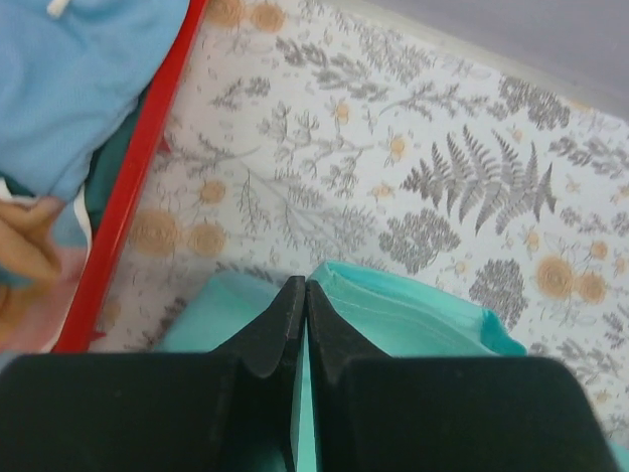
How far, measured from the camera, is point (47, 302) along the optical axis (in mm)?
254

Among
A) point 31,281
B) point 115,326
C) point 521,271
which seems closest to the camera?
point 31,281

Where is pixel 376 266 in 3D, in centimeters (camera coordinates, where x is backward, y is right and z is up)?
(-33.7, 5.3, -2.6)

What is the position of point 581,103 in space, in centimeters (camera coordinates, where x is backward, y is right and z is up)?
(-39.8, 26.8, 13.3)

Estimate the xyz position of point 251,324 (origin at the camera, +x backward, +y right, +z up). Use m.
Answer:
(-0.096, -0.016, -0.022)

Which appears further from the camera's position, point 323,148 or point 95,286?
point 323,148

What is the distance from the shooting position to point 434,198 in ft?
1.164

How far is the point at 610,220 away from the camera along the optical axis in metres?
0.389

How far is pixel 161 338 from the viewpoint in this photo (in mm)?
298

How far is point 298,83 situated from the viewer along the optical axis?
1.126 ft

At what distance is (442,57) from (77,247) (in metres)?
0.346

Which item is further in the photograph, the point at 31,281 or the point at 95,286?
the point at 31,281

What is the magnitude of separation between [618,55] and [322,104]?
281 millimetres

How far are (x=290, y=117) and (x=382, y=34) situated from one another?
0.122 m

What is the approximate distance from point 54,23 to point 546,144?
1.354 ft

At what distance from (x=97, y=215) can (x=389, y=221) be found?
8.87 inches

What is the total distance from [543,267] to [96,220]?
374 millimetres

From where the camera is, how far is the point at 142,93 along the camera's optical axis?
0.248 meters

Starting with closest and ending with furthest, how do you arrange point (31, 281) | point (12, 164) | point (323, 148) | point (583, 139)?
point (12, 164), point (31, 281), point (323, 148), point (583, 139)

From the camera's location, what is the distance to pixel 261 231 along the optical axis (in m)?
0.322

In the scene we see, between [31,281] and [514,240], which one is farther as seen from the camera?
[514,240]

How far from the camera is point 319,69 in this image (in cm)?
34.8

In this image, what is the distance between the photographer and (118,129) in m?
0.246
